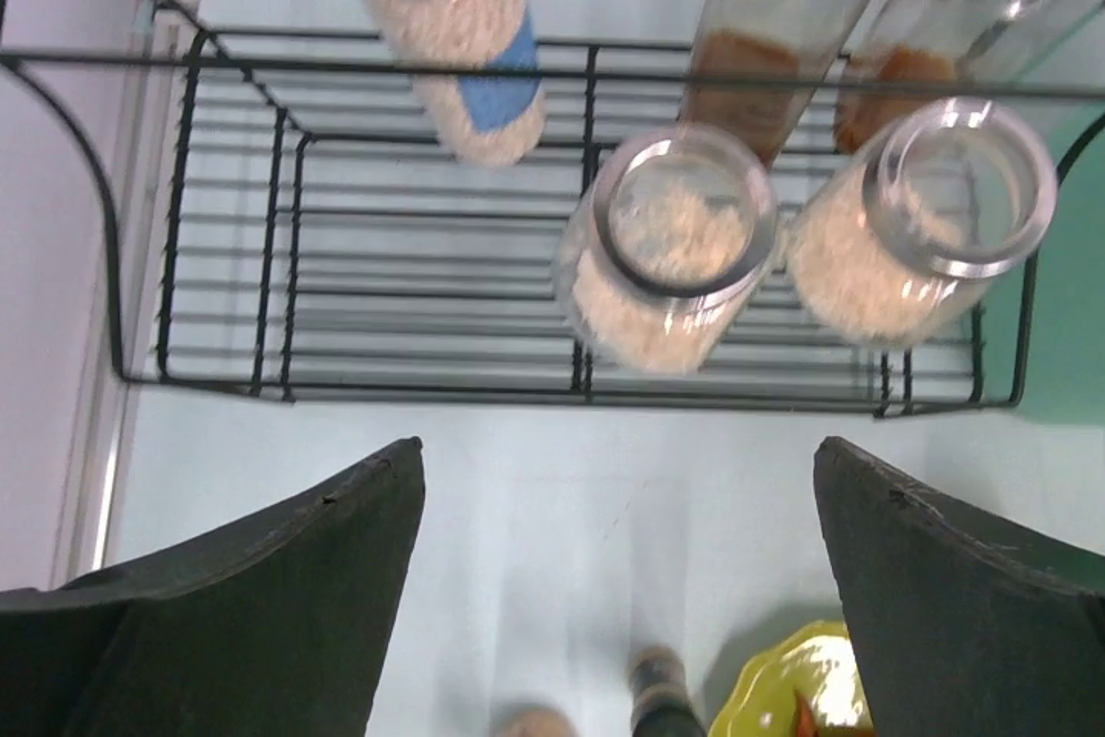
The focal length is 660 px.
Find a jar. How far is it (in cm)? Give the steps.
Position in the image: (668, 238)
Opposite edges: (590, 190), (745, 300)
Size in pixels = √((745 − 590)² + (300 − 190)²) = 190 px
True size ≈ 7.0 cm
Depth = focal length × true size / size in pixels = 660 × 7.0 / 190 = 24.3 cm
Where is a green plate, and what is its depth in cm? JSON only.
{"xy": [809, 664], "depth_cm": 45.2}
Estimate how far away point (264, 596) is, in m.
0.084
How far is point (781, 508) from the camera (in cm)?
47.3
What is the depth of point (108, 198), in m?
0.293
